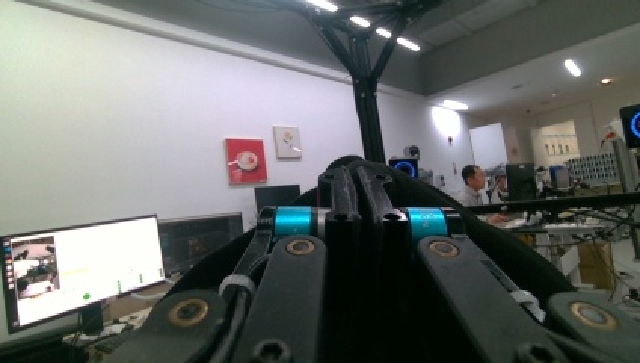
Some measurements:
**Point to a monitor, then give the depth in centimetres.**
82,265, 141 cm

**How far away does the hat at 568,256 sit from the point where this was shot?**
Not visible

